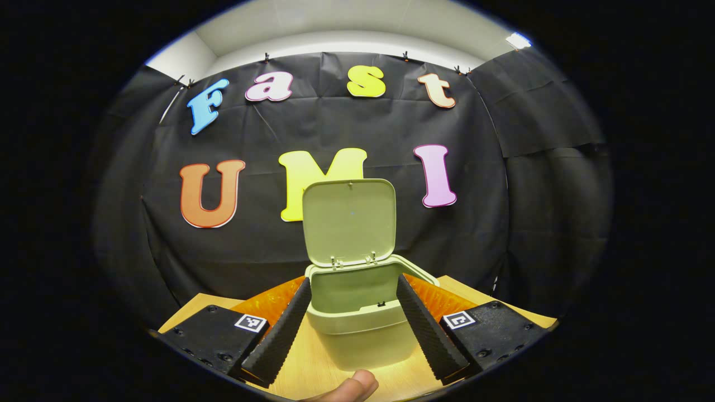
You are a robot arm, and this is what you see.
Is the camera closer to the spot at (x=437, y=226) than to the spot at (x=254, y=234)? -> No
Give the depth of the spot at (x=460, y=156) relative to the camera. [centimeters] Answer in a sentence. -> The spot at (x=460, y=156) appears at a camera distance of 65.9 cm.
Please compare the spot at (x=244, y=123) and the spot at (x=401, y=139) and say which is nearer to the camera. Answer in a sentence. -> The nearer to the camera, of the spot at (x=244, y=123) and the spot at (x=401, y=139), is the spot at (x=244, y=123).
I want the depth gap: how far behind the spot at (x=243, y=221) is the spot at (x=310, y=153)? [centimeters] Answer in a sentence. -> The extra depth of the spot at (x=310, y=153) over the spot at (x=243, y=221) is 9.4 cm.
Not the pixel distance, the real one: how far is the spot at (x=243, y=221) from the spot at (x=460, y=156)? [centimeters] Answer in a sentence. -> The spot at (x=243, y=221) and the spot at (x=460, y=156) sit about 91.3 cm from each other.
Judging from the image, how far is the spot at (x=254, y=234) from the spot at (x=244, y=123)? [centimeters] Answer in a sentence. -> Measured point to point, the spot at (x=254, y=234) and the spot at (x=244, y=123) are 50.1 cm apart.
